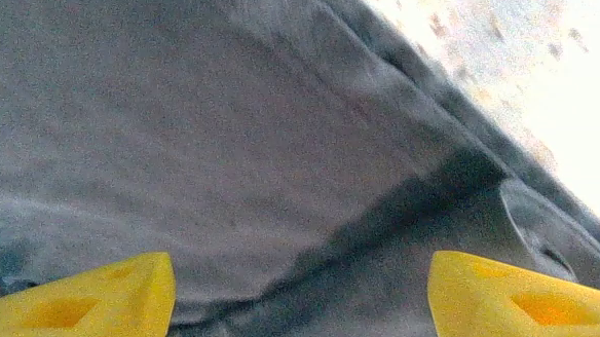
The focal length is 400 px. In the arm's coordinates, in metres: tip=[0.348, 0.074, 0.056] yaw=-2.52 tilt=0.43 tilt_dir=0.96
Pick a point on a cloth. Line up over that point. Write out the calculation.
Cloth: pixel (184, 92)
Spot straight below the gripper: (357, 153)
Error right in the image ~ -0.065 m
Error up in the image ~ 0.009 m
Image right, in the arm's axes = (cos(yaw), sin(yaw)) = (cos(-2.52), sin(-2.52)) = (-0.813, -0.582)
Image up, in the arm's axes = (-sin(yaw), cos(yaw)) = (0.582, -0.813)
Move = error right * image right + error up * image up = -0.065 * (-0.813, -0.582) + 0.009 * (0.582, -0.813) = (0.058, 0.031) m
New position = tip + move = (0.348, 0.074) + (0.058, 0.031) = (0.406, 0.105) m
Distance to move = sqrt(0.058**2 + 0.031**2) = 0.066 m
Already lined up (within 0.02 m)? 0.066 >= 0.02, so no
